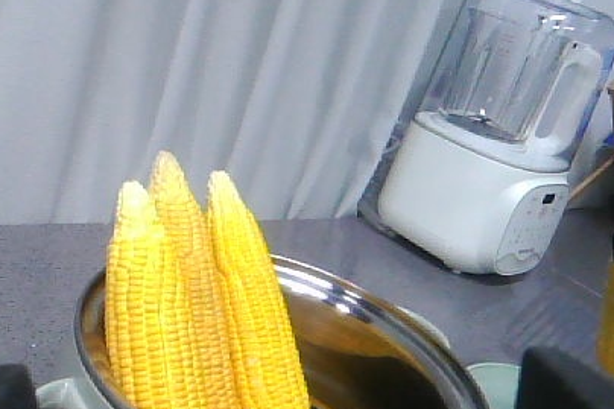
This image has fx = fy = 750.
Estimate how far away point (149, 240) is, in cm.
39.8
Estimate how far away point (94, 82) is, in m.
0.74
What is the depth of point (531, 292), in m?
1.06
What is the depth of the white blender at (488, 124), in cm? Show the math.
Real size ≈ 20.8 cm
Endpoints: (425, 97), (570, 159)
Apparent size = √((570 − 425)² + (159 − 97)²) = 158 px
Depth = focal length × real size / apparent size = 750 × 20.8 / 158 = 98.7 cm
